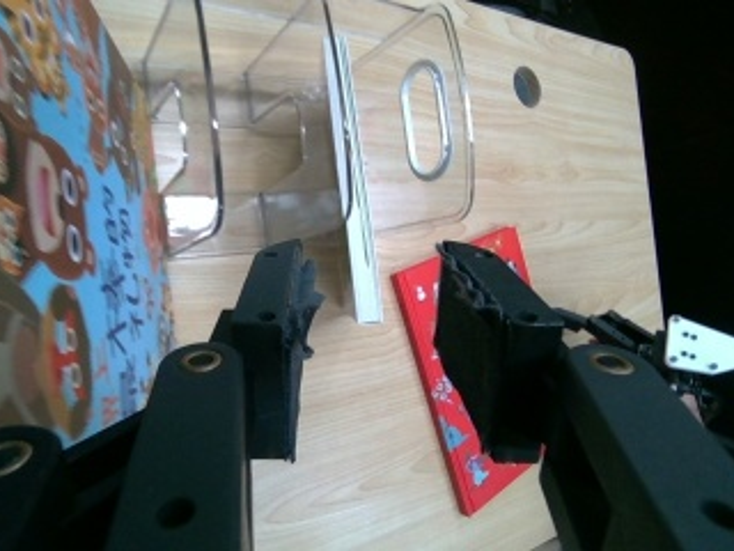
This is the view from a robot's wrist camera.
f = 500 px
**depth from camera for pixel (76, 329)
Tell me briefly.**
The camera is 14.3 cm from pixel (76, 329).

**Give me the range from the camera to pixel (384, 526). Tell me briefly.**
That's 44.3 cm.

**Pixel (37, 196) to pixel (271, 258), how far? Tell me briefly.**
~7.4 cm

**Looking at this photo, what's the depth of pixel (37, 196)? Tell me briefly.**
Somewhere near 12.6 cm.

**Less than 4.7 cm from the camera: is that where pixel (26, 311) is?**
no

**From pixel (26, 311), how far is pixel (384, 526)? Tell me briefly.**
About 40.7 cm apart.

